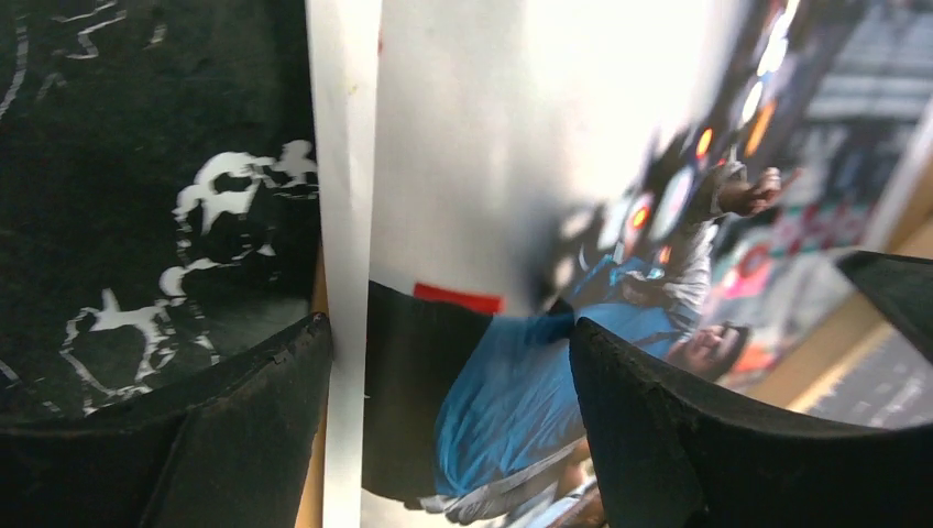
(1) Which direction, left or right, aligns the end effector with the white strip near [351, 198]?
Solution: Left
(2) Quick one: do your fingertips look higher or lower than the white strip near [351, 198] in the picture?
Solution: Lower
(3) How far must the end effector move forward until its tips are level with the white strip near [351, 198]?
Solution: 20 millimetres
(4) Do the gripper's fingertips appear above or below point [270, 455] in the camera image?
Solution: Above
